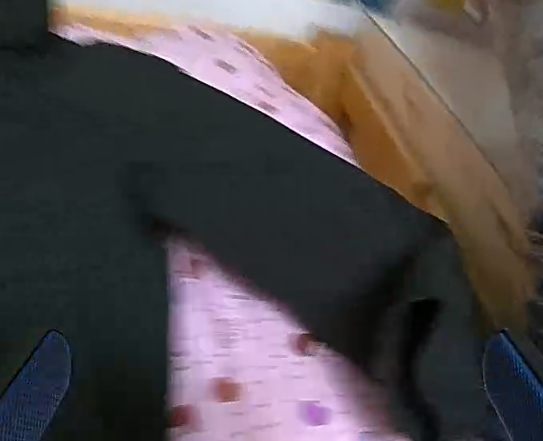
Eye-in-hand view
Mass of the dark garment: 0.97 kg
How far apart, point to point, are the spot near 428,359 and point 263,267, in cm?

13.9 cm

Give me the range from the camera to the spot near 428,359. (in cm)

26.4 cm

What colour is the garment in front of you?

The garment is black or very dark grey.

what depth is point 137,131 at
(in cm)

44.2 cm

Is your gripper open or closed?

It is open.

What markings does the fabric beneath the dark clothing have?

Scattered small coloured spots

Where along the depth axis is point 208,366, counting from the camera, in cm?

32.9 cm

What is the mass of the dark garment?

The dark garment has a mass of 0.97 kg.

